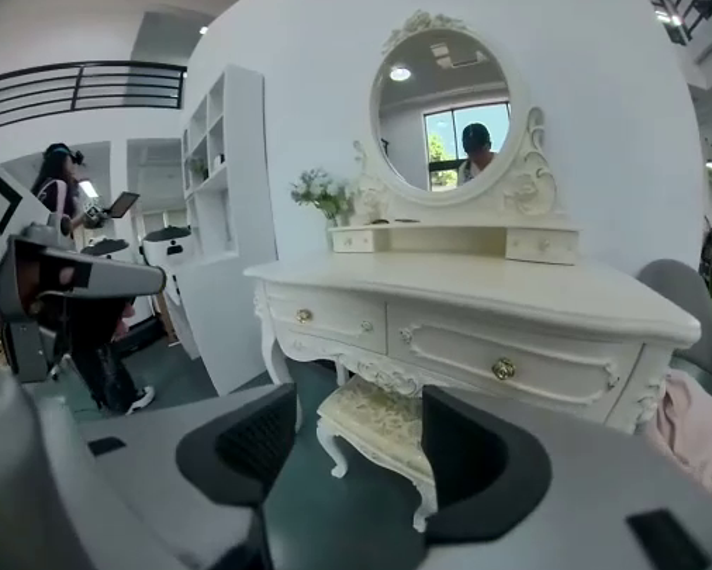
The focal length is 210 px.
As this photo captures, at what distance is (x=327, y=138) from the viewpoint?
2.521 feet

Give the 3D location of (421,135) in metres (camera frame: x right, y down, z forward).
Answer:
(0.217, -0.490, 0.595)

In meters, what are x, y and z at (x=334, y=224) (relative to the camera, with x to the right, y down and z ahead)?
(-0.086, -0.239, 0.813)

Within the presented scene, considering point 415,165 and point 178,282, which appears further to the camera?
point 178,282

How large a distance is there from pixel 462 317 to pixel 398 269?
179 mm

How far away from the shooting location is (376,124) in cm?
64.5

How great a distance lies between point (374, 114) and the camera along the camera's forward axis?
63.3cm

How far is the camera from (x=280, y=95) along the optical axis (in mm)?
858

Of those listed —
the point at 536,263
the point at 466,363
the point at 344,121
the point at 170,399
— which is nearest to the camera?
the point at 466,363

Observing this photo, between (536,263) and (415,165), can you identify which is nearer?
(536,263)

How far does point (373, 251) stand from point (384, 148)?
37.8 centimetres

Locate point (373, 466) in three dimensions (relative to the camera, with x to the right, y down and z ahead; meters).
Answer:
(0.068, 0.693, 0.665)

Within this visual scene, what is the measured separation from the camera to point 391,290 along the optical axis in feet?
1.104

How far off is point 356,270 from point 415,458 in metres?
0.419

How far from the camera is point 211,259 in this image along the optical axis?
1035 mm

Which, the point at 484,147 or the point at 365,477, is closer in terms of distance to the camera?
the point at 484,147

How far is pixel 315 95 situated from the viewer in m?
0.736

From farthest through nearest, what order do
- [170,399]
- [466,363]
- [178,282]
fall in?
[170,399] > [178,282] > [466,363]

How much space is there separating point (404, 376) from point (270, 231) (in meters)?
1.110

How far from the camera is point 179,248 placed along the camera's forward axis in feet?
5.511

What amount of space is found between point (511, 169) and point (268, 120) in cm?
122.2

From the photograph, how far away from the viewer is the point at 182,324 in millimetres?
1370

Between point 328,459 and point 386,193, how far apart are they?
41.31 inches
